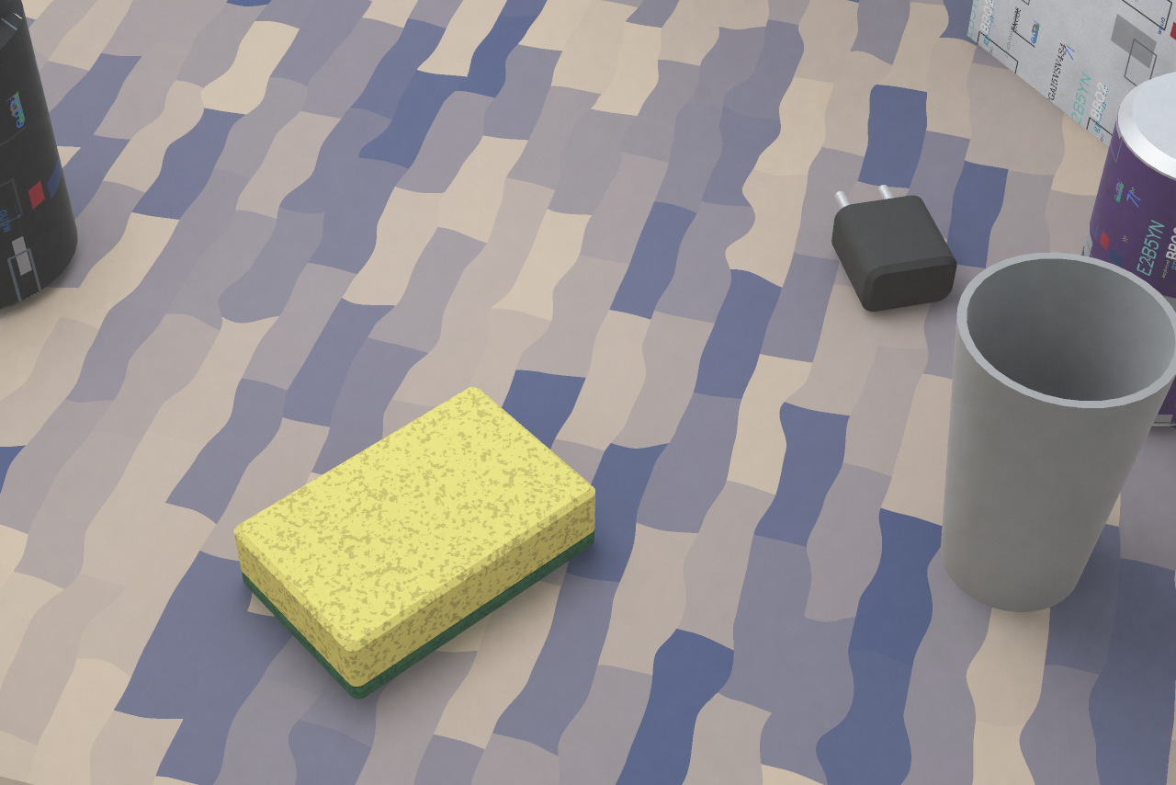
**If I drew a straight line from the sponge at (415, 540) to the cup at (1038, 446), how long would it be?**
roughly 20.7 cm

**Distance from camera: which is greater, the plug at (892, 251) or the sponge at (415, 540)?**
the plug

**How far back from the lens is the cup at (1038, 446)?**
roughly 58.9 cm

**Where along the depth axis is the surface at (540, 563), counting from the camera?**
roughly 66.0 cm

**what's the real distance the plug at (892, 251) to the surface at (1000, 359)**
roughly 12.1 cm

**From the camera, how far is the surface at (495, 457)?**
roughly 66.8 cm

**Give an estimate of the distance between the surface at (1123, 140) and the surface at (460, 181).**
roughly 29.0 cm

